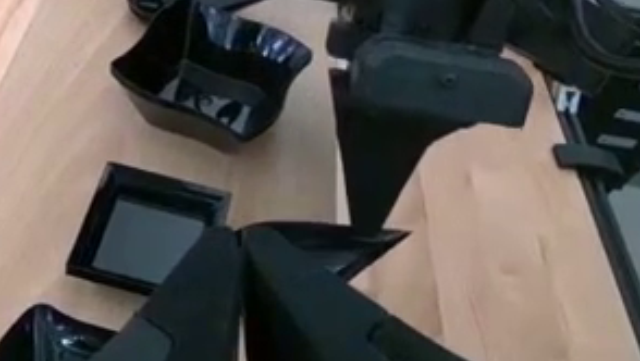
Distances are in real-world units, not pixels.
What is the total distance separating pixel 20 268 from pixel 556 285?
0.429 metres

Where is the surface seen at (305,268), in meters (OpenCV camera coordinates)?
(-0.002, 0.011, 0.090)

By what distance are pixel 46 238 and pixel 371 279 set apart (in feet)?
0.937

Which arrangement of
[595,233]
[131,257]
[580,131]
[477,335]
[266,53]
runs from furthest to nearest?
[580,131] > [595,233] > [477,335] > [266,53] > [131,257]

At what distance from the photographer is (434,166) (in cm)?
64.6

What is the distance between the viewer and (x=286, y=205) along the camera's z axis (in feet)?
1.220

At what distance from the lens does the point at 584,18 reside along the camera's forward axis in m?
0.320

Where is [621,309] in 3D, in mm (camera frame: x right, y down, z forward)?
(224, 97, 596)

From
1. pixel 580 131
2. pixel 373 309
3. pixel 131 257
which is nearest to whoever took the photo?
pixel 373 309

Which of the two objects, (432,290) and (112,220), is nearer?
(112,220)

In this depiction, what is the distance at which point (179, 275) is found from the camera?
0.282ft

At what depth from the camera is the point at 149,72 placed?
0.371 metres

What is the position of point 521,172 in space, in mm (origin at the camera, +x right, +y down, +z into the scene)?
(173, -8, 671)

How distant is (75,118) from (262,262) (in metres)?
0.307

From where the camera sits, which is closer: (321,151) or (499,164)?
(321,151)

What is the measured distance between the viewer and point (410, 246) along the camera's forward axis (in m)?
0.578

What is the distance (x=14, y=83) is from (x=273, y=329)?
34.0 cm

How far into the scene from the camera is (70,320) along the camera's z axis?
0.269 metres

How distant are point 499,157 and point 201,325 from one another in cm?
62.8

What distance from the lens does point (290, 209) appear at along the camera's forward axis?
37.2cm

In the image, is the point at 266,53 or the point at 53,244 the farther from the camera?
the point at 266,53

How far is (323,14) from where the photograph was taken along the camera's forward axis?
0.493m

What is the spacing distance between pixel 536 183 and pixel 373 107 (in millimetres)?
449
